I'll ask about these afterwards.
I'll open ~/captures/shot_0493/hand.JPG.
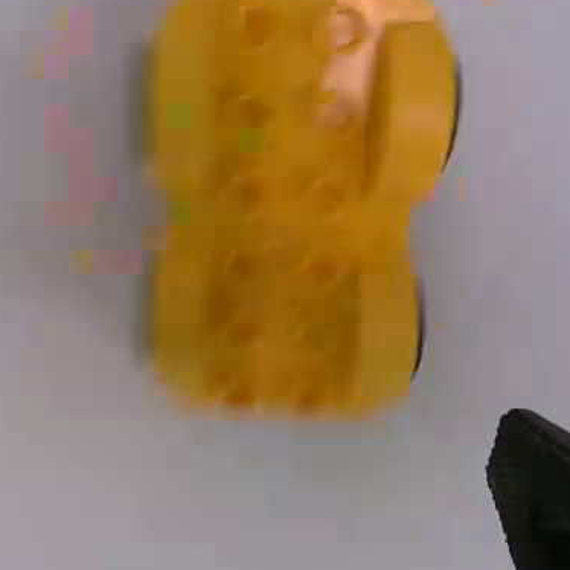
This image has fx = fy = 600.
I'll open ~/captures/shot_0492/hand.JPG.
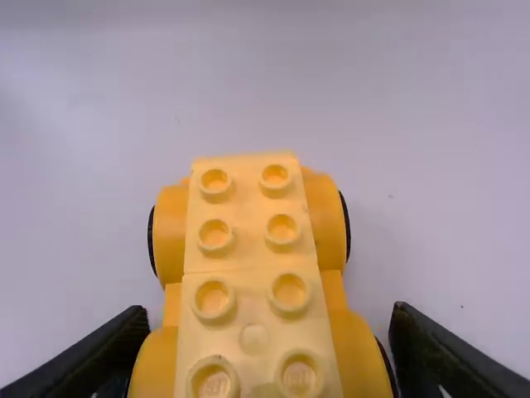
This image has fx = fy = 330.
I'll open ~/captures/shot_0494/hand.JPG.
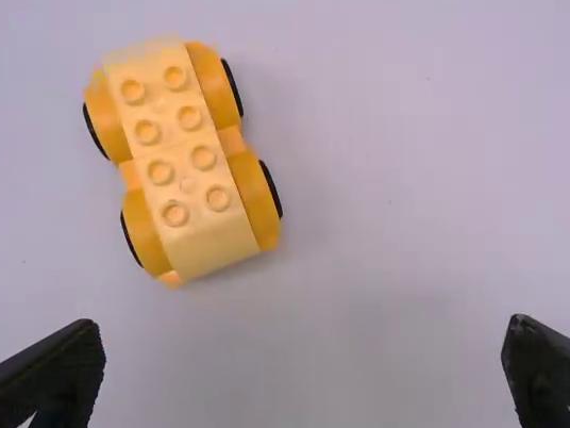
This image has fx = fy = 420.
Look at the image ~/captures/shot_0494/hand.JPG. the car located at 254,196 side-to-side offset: Left by 2 cm.
